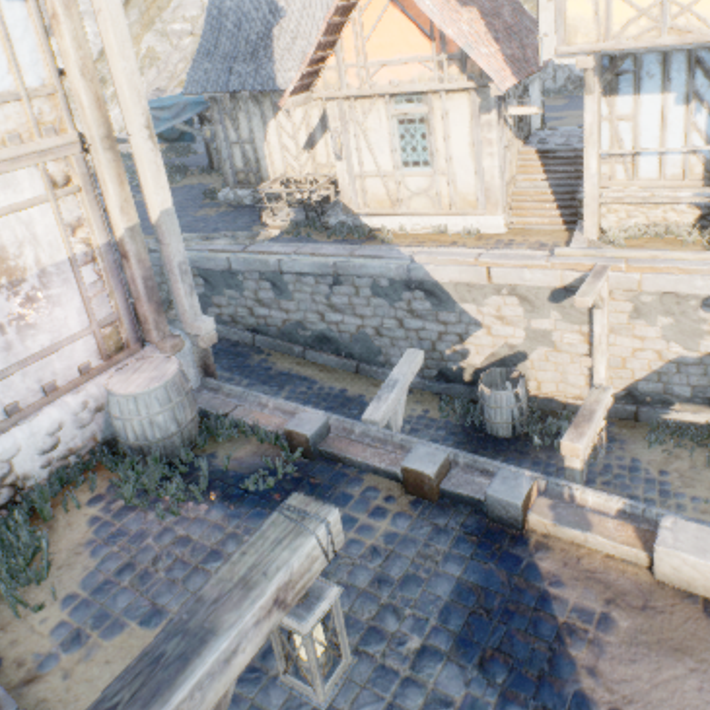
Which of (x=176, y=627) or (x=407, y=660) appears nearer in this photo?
(x=176, y=627)

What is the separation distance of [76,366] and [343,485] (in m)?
3.83

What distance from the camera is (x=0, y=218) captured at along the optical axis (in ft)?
23.8

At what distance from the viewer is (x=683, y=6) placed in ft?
28.2

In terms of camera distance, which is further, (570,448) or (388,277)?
(388,277)

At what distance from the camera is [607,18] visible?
908cm

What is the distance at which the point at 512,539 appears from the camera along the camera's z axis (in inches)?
257

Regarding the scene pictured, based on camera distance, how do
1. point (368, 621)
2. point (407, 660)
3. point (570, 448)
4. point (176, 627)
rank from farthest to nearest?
point (570, 448), point (368, 621), point (407, 660), point (176, 627)

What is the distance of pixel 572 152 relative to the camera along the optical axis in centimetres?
1415

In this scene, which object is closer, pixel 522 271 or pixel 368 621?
pixel 368 621

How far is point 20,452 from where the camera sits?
7958mm

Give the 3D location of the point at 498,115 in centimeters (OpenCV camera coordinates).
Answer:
(316, -527, 1274)

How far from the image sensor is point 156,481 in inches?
320

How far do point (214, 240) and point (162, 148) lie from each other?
15.9 meters

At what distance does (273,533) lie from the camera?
9.48 feet

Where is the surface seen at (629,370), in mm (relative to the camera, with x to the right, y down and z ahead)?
(5514, 234, 12289)

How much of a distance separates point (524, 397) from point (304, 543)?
34.5 feet

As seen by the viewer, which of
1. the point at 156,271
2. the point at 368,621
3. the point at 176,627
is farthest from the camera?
the point at 156,271

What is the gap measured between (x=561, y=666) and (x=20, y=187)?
24.2ft

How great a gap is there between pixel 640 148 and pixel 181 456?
1004 centimetres

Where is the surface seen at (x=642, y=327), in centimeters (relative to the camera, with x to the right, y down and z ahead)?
(557, -59, 1169)

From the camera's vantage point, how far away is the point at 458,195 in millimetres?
13862

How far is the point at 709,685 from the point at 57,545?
648 cm
